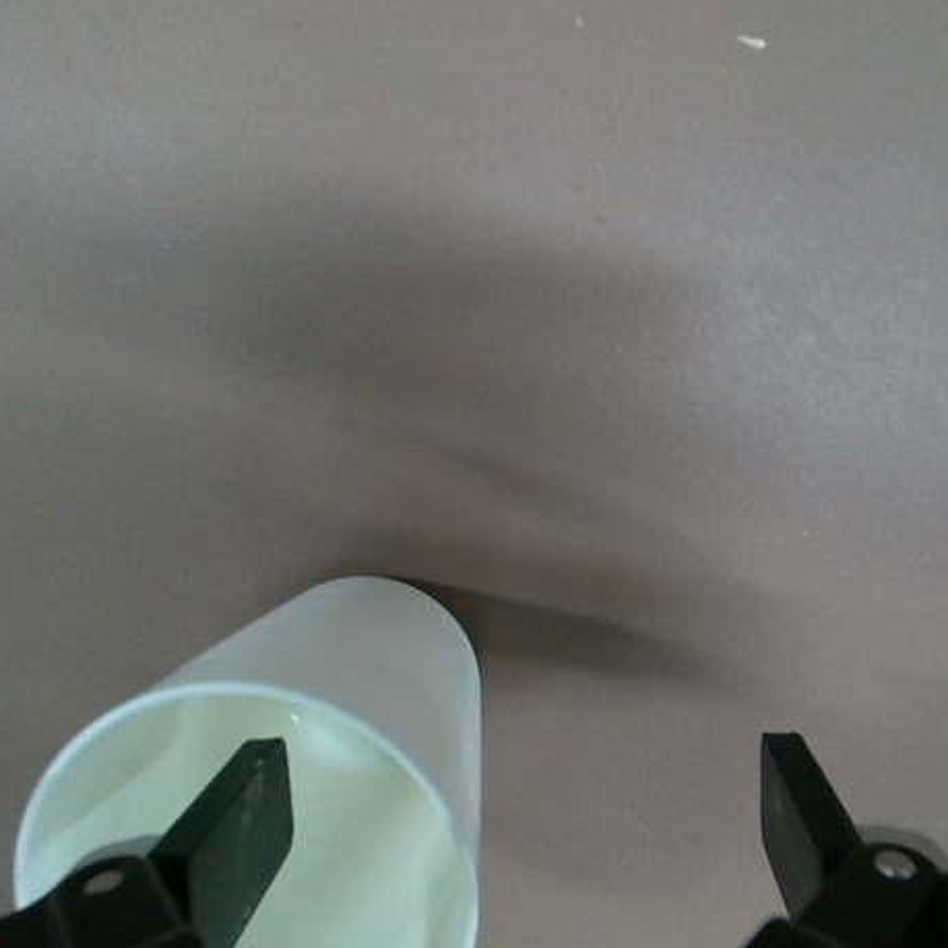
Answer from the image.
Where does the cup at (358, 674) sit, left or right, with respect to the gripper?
left
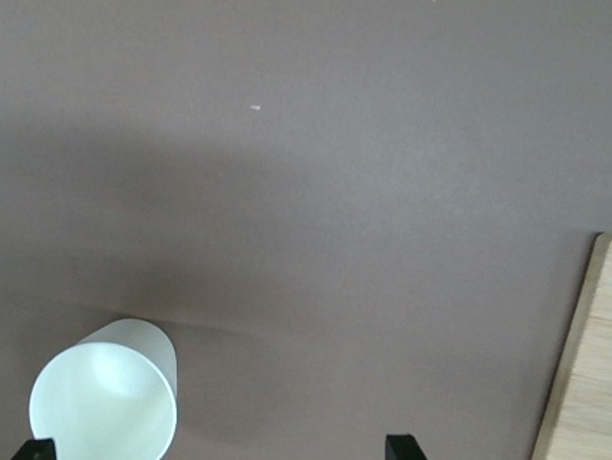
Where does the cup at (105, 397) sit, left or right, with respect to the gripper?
left
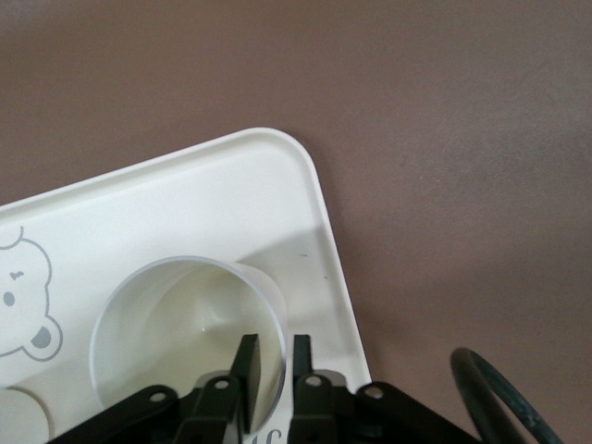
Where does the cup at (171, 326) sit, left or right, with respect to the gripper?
left
